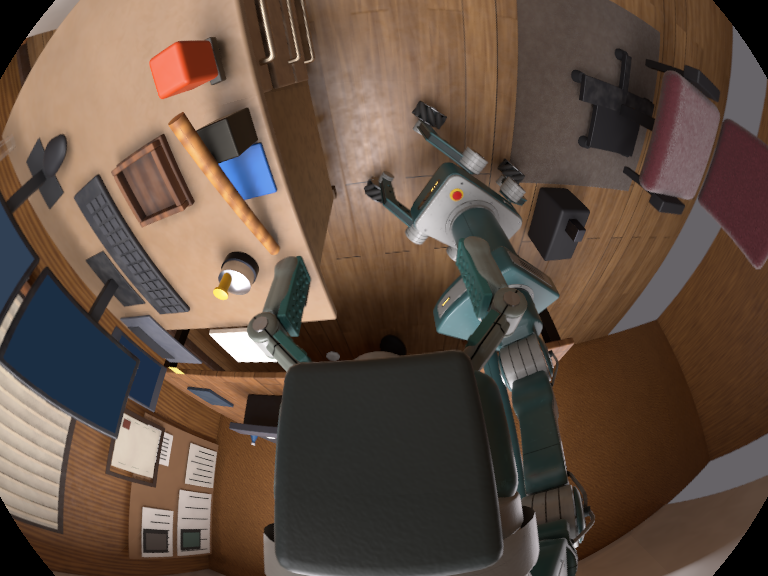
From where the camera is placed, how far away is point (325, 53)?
2.461 feet

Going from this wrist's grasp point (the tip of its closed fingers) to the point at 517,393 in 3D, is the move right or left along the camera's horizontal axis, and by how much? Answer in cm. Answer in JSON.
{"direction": "right", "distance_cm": 25.7}

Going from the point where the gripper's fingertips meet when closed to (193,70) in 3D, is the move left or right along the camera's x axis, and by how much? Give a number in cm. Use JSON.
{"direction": "left", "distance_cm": 24.4}

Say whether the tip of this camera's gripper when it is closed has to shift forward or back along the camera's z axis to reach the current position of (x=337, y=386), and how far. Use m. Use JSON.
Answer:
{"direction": "back", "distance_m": 0.082}

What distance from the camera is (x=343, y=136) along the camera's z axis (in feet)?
3.435

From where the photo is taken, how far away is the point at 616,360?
2517 mm

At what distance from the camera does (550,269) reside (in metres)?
1.748

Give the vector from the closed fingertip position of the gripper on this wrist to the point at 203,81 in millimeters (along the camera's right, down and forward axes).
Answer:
(-254, -279, 108)

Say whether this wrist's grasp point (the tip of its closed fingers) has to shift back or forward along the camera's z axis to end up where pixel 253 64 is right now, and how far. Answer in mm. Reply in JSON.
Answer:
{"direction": "forward", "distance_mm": 173}

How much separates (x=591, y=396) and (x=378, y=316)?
2806mm

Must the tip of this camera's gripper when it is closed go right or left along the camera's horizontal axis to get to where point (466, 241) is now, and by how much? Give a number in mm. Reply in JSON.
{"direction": "right", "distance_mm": 37}

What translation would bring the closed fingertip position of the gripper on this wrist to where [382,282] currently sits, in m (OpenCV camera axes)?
(-0.009, -0.023, 1.654)

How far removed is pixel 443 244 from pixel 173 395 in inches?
115.83

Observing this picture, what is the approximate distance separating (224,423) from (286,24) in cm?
371.4

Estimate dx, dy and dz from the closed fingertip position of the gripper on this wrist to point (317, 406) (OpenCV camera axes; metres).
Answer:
(-0.009, 0.032, -0.084)

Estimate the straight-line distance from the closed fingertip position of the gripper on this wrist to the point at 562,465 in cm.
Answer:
38.9

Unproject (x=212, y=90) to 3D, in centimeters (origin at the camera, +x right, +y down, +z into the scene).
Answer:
(-30.5, -35.1, 30.3)

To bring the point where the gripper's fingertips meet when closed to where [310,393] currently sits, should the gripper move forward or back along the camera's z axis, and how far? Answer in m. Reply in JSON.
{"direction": "back", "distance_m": 0.082}

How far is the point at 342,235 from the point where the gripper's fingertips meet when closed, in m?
1.399

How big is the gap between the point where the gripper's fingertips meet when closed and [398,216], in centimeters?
93.7
